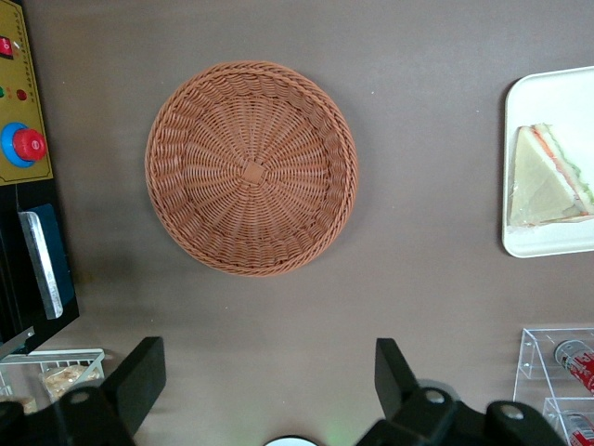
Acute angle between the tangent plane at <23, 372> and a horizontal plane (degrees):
0°
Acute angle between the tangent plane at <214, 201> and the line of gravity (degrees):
87°
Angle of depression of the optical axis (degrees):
75°
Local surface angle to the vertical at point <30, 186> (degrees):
0°
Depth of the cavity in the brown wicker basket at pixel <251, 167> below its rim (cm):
4 cm
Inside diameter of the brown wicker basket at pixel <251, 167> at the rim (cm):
28 cm
